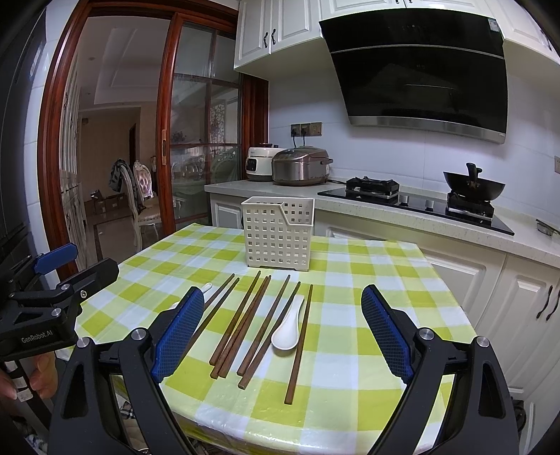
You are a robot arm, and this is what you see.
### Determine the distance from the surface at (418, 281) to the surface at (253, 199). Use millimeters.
about 428 millimeters

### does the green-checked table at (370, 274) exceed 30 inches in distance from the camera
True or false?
false

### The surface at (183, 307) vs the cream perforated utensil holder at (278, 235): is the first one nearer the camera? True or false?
true

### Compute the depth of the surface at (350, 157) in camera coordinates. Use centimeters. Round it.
about 127 centimeters

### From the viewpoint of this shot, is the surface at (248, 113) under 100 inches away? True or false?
true

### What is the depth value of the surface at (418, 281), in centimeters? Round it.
about 41 centimeters

